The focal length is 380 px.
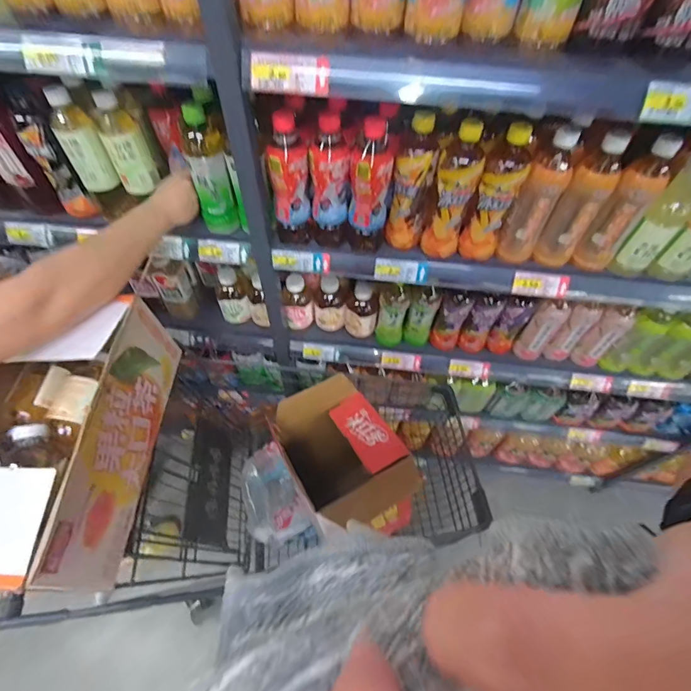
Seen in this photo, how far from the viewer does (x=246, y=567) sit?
100.4 cm

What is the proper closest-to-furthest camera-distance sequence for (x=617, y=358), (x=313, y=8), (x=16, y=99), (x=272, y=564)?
(x=313, y=8) → (x=16, y=99) → (x=617, y=358) → (x=272, y=564)

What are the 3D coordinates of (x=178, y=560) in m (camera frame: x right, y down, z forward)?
(-0.321, 0.413, 0.735)

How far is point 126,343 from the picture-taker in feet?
1.815

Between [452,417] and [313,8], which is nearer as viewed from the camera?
[313,8]

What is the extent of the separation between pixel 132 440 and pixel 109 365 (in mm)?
116

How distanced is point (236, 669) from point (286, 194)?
1.988 ft

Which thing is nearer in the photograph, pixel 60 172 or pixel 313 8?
pixel 313 8

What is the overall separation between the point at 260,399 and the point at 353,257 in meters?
0.647

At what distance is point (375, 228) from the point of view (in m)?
0.650

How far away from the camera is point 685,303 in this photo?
0.703m

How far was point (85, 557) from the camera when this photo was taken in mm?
463

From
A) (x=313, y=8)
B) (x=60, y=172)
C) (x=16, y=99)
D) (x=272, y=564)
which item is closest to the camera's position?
(x=313, y=8)

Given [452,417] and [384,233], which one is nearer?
[384,233]

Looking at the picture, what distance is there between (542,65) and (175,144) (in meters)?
0.557

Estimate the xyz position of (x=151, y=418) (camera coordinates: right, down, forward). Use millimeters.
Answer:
(-306, 114, 602)

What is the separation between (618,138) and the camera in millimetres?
514

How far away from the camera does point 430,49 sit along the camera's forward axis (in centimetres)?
47.6

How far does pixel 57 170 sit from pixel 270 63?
0.446 m

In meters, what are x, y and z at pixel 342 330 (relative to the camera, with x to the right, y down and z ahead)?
(-0.008, -0.036, 0.937)

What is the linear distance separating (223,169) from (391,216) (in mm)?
287

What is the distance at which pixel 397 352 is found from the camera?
3.045 ft

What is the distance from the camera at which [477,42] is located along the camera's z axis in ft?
1.504
